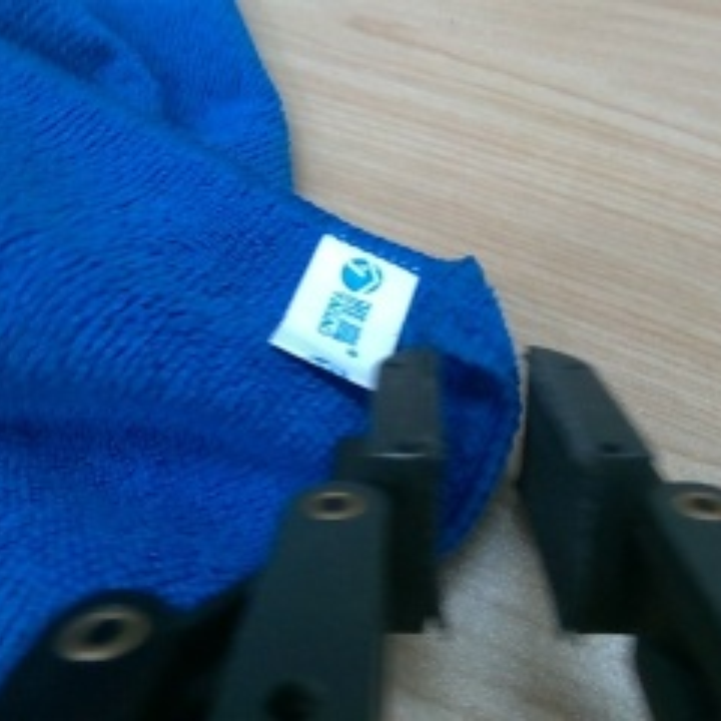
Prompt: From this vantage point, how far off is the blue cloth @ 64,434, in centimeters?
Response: Approximately 9.9 cm.

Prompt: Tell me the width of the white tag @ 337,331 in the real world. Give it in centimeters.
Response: Looks like 2.0 cm.

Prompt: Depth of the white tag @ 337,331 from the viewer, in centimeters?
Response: It's about 10.7 cm away.

